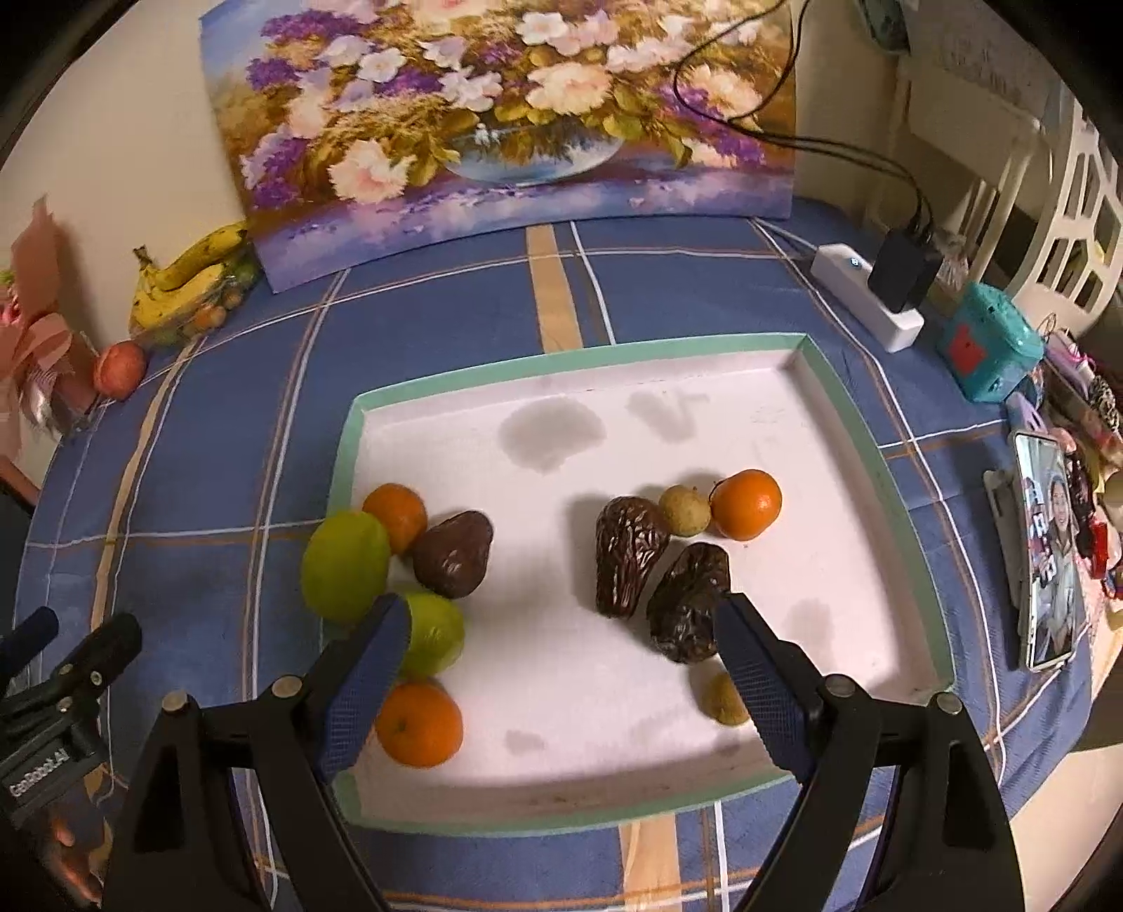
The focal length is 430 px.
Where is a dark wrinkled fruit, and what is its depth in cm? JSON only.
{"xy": [633, 533], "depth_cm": 17.7}
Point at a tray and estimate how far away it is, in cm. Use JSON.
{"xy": [582, 726], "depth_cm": 16.7}
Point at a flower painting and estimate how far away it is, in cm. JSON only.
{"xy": [415, 137], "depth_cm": 28.5}
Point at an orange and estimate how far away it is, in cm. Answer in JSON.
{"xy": [419, 726], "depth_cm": 14.3}
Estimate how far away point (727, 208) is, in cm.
36.1
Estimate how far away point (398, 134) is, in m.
0.279
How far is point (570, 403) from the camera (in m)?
0.252
